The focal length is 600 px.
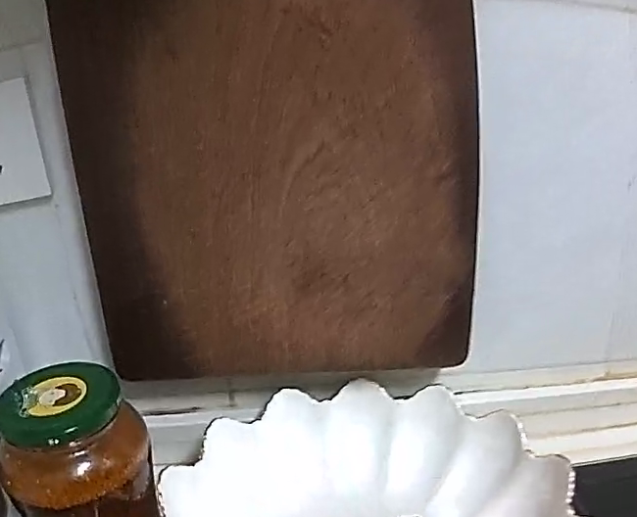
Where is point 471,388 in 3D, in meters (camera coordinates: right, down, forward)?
(0.135, 0.106, 0.500)

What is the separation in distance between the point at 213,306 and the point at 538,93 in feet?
0.934

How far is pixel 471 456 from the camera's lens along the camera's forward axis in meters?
0.434

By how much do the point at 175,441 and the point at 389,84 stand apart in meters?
0.329

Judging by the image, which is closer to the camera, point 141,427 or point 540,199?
point 141,427

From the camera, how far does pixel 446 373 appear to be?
49.3 centimetres

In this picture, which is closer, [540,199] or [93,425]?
[93,425]

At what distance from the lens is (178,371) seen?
434mm

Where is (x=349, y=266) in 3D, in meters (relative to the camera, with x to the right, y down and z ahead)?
(0.021, 0.005, 0.415)

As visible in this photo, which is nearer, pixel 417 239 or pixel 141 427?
pixel 141 427

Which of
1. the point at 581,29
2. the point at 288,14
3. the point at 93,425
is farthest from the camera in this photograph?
the point at 581,29

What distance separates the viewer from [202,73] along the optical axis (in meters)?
0.362

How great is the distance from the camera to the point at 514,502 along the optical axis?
0.392m

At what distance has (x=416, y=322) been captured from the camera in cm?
43.1

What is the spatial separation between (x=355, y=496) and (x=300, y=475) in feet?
0.152

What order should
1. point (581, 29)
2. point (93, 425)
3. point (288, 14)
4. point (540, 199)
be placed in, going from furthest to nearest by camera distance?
point (540, 199)
point (581, 29)
point (288, 14)
point (93, 425)

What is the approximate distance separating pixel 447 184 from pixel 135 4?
0.229m

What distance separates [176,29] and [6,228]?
0.200m

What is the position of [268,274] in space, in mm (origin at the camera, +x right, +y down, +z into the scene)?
(-34, 11, 412)

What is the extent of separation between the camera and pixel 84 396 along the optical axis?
336mm

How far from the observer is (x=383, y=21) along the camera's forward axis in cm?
35.9

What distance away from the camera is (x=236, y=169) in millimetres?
385

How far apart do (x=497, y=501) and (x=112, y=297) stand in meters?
0.318
